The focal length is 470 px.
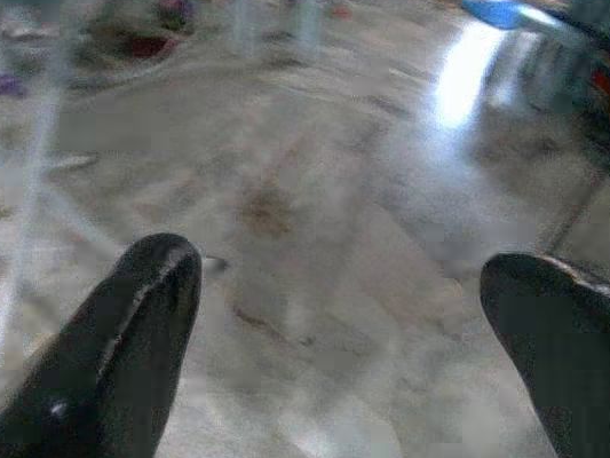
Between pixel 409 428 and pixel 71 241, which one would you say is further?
pixel 71 241

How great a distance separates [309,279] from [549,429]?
96.1cm

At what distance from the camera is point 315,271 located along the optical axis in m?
1.055

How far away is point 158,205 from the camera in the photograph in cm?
111.9

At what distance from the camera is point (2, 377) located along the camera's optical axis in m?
0.785

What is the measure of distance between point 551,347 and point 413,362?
910mm

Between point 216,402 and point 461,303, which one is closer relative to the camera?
point 216,402

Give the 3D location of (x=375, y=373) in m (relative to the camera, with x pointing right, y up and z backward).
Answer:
(0.140, -0.285, -0.899)

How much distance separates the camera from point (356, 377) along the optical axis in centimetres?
88.7

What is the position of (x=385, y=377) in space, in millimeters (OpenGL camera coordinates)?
(158, -291, -896)

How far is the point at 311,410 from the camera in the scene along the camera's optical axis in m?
0.830

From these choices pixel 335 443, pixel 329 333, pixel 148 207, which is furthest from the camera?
pixel 148 207

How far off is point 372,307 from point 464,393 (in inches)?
9.96

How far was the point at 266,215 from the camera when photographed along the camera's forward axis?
1156 mm

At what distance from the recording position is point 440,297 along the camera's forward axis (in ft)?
3.500

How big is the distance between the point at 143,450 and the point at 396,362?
2.979 feet

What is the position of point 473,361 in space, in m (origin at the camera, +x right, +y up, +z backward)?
(0.356, -0.280, -0.960)

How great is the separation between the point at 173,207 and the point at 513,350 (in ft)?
3.591

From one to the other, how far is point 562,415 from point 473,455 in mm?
882

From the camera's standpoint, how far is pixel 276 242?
43.25 inches

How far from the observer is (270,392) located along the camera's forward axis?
84.2 cm

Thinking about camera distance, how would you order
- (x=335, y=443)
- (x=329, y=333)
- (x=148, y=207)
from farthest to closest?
1. (x=148, y=207)
2. (x=329, y=333)
3. (x=335, y=443)
